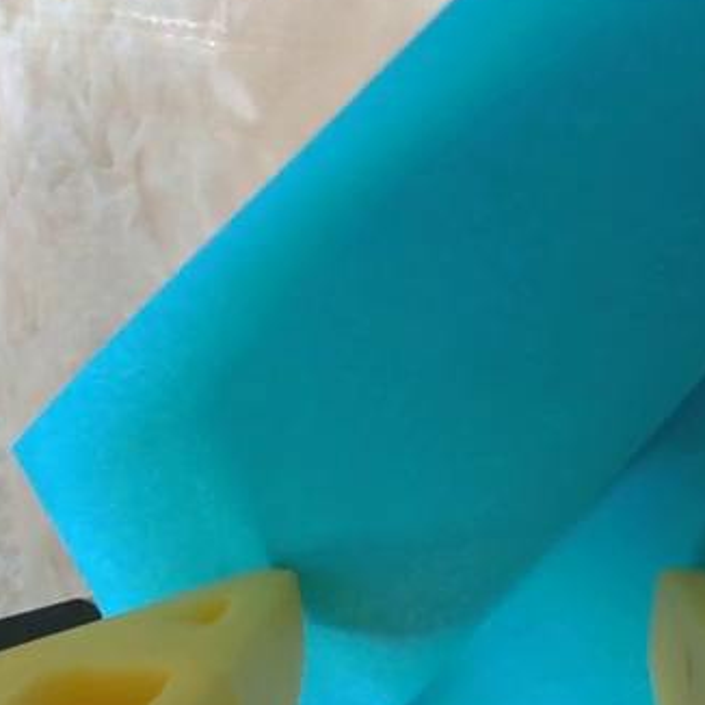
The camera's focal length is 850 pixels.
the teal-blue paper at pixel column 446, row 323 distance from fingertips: 0.03 metres.
